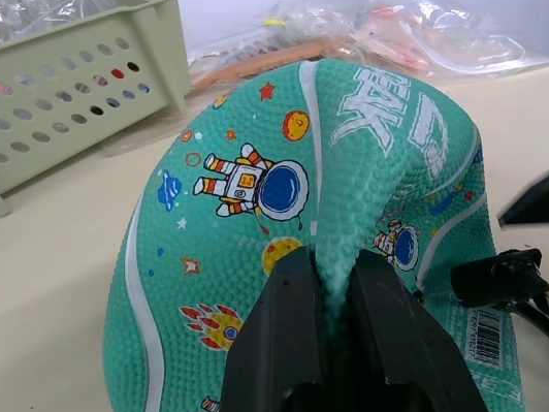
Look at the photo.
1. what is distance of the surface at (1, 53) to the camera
Approx. 300 mm.
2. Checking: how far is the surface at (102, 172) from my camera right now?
Approx. 372 mm.
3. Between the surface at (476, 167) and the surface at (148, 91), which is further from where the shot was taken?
The surface at (148, 91).
